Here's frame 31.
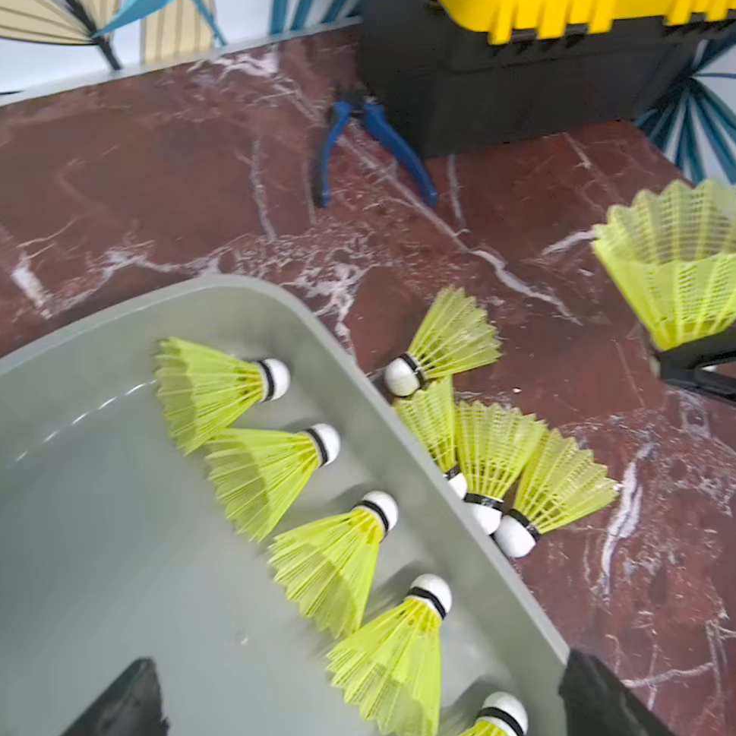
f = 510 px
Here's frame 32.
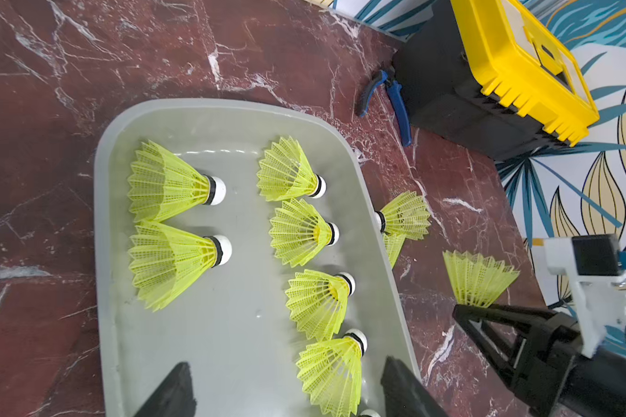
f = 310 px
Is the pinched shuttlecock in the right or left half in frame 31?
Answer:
right
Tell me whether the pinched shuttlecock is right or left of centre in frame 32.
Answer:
left
